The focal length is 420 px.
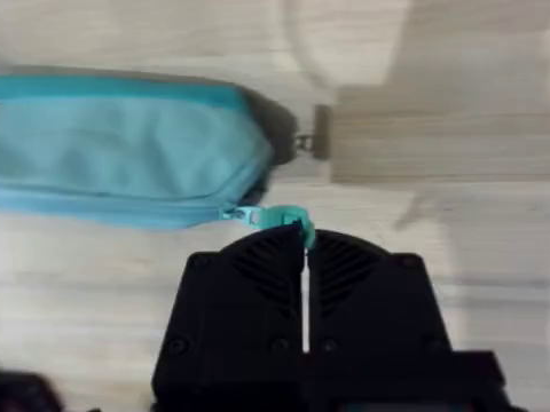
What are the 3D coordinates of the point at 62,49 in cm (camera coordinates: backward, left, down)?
(-28.6, 14.0, -10.4)

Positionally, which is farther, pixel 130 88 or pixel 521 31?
pixel 130 88

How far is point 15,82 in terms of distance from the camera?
0.878 feet

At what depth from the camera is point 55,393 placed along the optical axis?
51.1 centimetres

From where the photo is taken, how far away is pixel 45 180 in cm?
22.8

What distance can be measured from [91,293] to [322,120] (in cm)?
27.9

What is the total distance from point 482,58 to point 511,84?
0.023m

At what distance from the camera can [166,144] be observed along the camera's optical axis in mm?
246

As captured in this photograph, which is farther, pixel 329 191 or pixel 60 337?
pixel 60 337

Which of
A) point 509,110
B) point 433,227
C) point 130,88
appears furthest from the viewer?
point 433,227

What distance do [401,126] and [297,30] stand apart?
86mm

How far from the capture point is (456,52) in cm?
23.0

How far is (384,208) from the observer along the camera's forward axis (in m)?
0.291

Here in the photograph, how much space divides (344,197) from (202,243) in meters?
0.124

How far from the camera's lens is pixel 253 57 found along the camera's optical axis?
0.849 ft

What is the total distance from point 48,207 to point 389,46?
20.9cm

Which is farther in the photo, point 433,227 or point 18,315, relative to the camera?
point 18,315

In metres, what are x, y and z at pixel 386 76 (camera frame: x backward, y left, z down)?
(-0.246, -0.067, -0.078)

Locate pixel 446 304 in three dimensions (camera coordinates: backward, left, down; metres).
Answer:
(-0.322, -0.135, 0.078)

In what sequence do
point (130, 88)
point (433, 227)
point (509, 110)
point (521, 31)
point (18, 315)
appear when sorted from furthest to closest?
point (18, 315) > point (433, 227) > point (130, 88) > point (509, 110) > point (521, 31)

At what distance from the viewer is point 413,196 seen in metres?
0.281

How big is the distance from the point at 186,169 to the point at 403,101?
0.136 m

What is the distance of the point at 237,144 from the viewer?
24.7 centimetres
